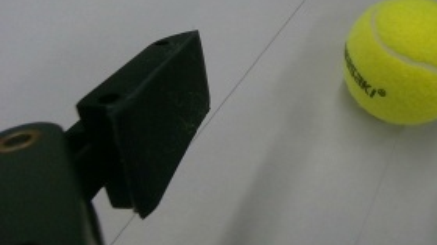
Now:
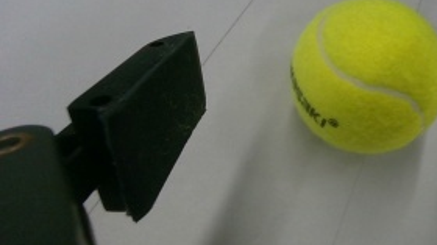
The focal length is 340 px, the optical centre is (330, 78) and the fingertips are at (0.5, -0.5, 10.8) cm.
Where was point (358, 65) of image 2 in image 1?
[405, 45]
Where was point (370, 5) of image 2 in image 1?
[414, 1]
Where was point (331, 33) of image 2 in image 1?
[383, 21]
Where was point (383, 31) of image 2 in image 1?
[425, 20]
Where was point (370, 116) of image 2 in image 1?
[413, 86]
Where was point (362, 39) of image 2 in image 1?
[409, 25]
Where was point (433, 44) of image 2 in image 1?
out of view
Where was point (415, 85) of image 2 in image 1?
out of view
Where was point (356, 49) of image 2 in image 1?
[404, 32]
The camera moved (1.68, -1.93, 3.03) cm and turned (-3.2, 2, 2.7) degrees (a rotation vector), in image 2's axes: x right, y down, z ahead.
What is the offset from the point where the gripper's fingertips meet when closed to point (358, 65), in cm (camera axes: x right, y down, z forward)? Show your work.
Match in image 1: (405, 45)
Lens distortion: small
With the camera's turn undone = (405, 45) rotated by (3.2, -2, -2.7) degrees = (391, 23)
Disparity in y = 23 − 65 = -42 px
Pixels from centre = 23 − 78 = -55 px
Depth = (focal length × move down − pixels from centre × move ahead) ÷ disparity = (340 × (-1.93) − (-55) × 3.03) ÷ (-42) = (-656.2 − (-166.65)) ÷ (-42) = -489.55 ÷ (-42) = 11.7 cm
Right of the camera = (x − centre x) × depth ÷ focal length = (358 − 330) × 11.7 ÷ 340 = 1.0 cm
Down from the camera = (y − centre y) × depth ÷ focal length = (65 − 78) × 11.7 ÷ 340 = -0.4 cm
Offset = (right, down, depth) − fingertips = (1.0, -0.4, 11.7) − (0.5, -0.5, 10.8) = (0.5, 0.1, 0.9) cm
Would closing now pinch that exact spot? maybe
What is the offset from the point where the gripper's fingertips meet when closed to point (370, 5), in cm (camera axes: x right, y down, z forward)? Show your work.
Match in image 1: (414, 1)
Lens distortion: small
With the camera's turn undone = (414, 1) rotated by (3.2, -2, -2.7) degrees = (398, -22)
Disparity in x = 398 − 370 = 28 px
Pixels from centre = 398 − 330 = 68 px
Depth = (focal length × move right − pixels from centre × move ahead) ÷ disparity = (340 × 1.68 − 68 × 3.03) ÷ 28 = (571.2 − 206.04) ÷ 28 = 365.16 ÷ 28 = 13.0 cm
Right of the camera = (x − centre x) × depth ÷ focal length = (370 − 330) × 13.0 ÷ 340 = 1.5 cm
Down from the camera = (y − centre y) × depth ÷ focal length = (5 − 78) × 13.0 ÷ 340 = -2.8 cm
Offset = (right, down, depth) − fingertips = (1.5, -2.8, 13.0) − (0.5, -0.5, 10.8) = (1.0, -2.3, 2.2) cm
Would closing now pinch that exact spot? no
